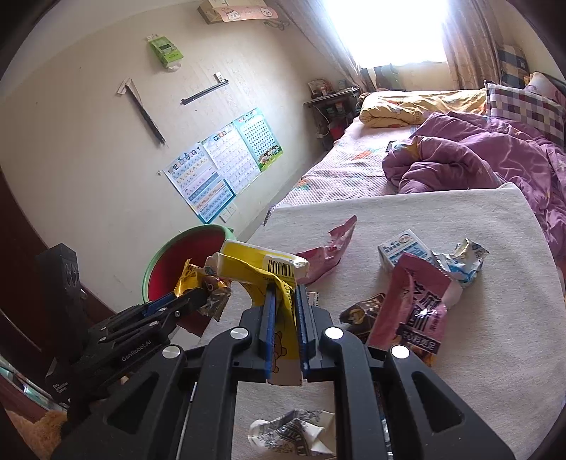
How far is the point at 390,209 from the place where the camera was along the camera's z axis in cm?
36.8

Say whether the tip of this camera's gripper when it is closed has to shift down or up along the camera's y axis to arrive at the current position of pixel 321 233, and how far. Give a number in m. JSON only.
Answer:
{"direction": "up", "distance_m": 0.046}

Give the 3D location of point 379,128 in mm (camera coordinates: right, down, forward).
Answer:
(767, -864, 1434)

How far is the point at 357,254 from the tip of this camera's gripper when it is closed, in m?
0.24

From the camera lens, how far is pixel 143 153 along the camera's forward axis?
1.17 meters

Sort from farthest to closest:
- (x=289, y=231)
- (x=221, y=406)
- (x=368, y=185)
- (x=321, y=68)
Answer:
1. (x=321, y=68)
2. (x=368, y=185)
3. (x=289, y=231)
4. (x=221, y=406)

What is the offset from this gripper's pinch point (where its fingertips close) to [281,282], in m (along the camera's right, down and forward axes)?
(-0.002, -0.013, -0.011)

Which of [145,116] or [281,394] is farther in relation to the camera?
[145,116]

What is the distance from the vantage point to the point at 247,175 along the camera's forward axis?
1.90 m

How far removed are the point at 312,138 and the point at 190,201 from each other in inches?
73.01

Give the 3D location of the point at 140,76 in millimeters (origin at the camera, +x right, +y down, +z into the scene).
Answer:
(-1029, -1171, 983)

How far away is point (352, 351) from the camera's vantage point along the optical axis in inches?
2.59

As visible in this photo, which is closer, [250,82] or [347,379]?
[347,379]

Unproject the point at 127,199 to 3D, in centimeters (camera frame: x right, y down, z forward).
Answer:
(-101.0, -25.3, 114.2)

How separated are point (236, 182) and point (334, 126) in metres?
1.62

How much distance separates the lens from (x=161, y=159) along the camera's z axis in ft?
4.21

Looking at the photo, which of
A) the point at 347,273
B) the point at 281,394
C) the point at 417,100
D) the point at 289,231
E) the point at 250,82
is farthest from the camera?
the point at 250,82

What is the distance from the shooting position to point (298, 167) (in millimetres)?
2455

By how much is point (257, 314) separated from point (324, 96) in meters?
2.87

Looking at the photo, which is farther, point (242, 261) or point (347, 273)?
point (347, 273)

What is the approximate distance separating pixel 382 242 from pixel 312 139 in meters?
2.64

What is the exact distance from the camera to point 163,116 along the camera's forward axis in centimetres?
121.8

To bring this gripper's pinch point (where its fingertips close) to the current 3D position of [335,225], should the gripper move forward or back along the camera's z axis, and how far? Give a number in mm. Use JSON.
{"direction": "forward", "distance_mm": 275}

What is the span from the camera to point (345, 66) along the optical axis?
1951mm

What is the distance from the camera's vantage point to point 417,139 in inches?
31.04

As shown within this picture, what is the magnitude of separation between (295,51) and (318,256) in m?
3.09

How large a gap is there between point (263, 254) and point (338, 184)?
1053 mm
